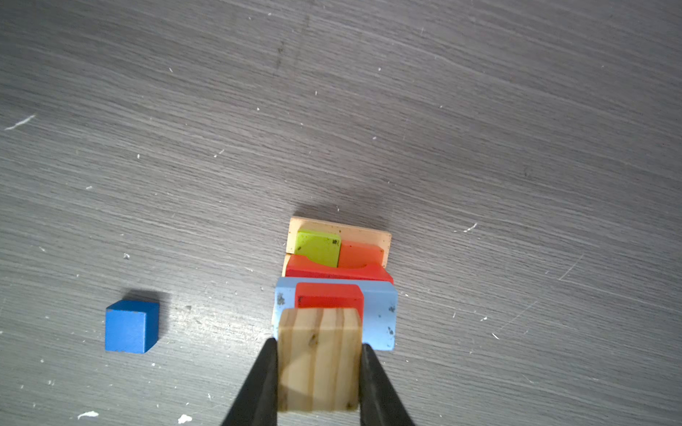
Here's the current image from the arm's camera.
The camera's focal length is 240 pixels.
Q: Along the viewing direction, how far away is the spot at pixel (461, 201)? In mm, please. Leave out the unit.
A: 196
Q: Has the spot at pixel (580, 73) got more than 400 millimeters of space between it and the camera? (yes/no)
A: No
Q: How far does the camera sit from the plain tan wooden cube at (317, 373)? In mm, please. Leave out the unit.
A: 80
Q: Range to the spot at pixel (470, 374)? In mm, please. Leave out the unit.
A: 210
Q: Along the viewing direction, how far away is the spot at pixel (456, 138)? In mm, please. Leave out the unit.
A: 192
Q: Checking: how far is the spot at pixel (161, 357) from my camera right now? In mm, please. Leave out the unit.
A: 187
